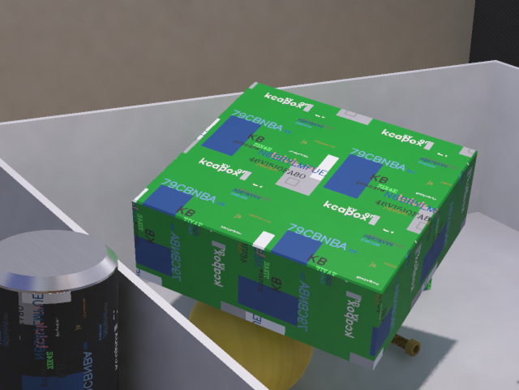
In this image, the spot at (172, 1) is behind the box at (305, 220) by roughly 3.052 meters.
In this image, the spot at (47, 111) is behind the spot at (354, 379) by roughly 2.815 meters.
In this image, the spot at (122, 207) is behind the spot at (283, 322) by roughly 0.157 meters.
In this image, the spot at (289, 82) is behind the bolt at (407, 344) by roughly 3.344 meters.
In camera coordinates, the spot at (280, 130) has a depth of 0.587 meters.
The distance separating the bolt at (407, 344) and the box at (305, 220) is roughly 0.146 meters.
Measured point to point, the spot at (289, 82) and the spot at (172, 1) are 0.596 meters apart.
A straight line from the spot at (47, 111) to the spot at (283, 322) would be 2.985 meters long.
